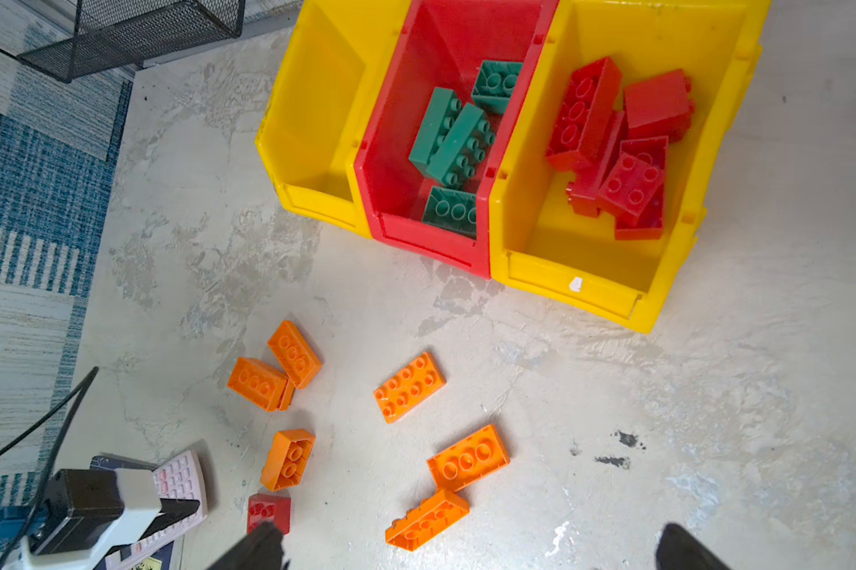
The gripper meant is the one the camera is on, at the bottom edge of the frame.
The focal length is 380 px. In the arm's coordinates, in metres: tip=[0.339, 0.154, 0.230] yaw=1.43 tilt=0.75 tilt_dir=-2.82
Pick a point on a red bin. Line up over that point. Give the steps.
Red bin: at (426, 241)
Where the gripper would land: (573, 459)
Error right in the picture ≈ -0.105 m
Error up in the picture ≈ 0.163 m
Picture right, in the arm's axes = (cos(yaw), sin(yaw)) = (cos(1.43), sin(1.43)) = (0.140, 0.990)
Picture up, in the arm's axes = (-sin(yaw), cos(yaw)) = (-0.990, 0.140)
Move = error right × picture right + error up × picture up = -0.105 × (0.140, 0.990) + 0.163 × (-0.990, 0.140) = (-0.176, -0.081) m
Target = tip + move = (0.339, 0.154) + (-0.176, -0.081) = (0.163, 0.073) m
Distance to move = √((-0.176)² + (-0.081)²) = 0.194 m
Lined up to begin with (within 0.02 m)? 0.194 ≥ 0.02, so no
